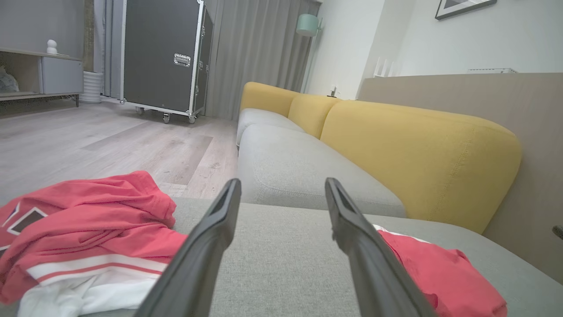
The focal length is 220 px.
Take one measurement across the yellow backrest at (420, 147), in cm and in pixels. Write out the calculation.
True size ≈ 42.1 cm
Edge pixels: (406, 212), (429, 110)
Size in the image = √((429 − 406)² + (212 − 110)²) = 105 px
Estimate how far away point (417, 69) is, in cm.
158.8
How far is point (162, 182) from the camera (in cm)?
116.8
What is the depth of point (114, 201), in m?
0.241
